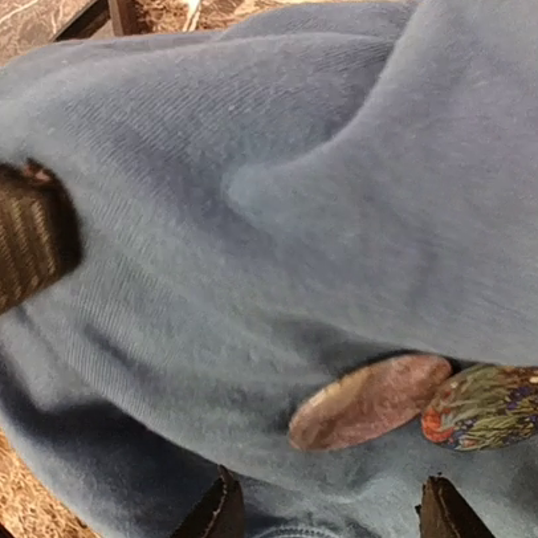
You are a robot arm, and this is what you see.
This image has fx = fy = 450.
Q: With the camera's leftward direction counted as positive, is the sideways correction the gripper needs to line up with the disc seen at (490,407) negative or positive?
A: Negative.
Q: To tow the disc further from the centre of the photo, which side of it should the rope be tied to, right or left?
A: Right.
